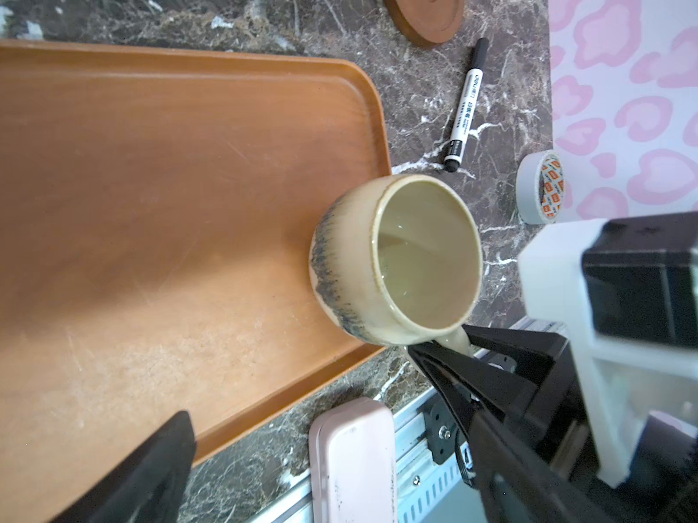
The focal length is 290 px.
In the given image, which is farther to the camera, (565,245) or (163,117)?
(163,117)

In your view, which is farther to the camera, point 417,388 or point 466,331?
point 417,388

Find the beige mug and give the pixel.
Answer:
(397,258)

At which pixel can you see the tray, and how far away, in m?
(124,203), 0.153 m

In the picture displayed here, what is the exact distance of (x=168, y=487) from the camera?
7.7 centimetres

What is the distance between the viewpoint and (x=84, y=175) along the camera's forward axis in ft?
0.47

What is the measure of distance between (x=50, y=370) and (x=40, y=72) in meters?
0.14

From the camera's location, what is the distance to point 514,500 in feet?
0.27

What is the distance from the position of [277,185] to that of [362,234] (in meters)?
0.09

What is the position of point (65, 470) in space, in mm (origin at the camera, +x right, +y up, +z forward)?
(-150, -103, 144)

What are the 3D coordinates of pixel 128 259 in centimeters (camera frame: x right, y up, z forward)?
(-12.4, 0.1, 15.5)

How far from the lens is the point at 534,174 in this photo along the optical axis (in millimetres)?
391

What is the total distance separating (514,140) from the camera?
0.40 m

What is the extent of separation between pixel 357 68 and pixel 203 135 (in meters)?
0.13

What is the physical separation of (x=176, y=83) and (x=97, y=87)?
0.127 feet

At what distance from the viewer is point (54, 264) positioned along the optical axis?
0.14 metres

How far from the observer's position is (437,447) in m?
0.32

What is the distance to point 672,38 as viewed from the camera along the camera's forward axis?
41.3 centimetres

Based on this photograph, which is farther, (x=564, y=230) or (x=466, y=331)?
(x=466, y=331)
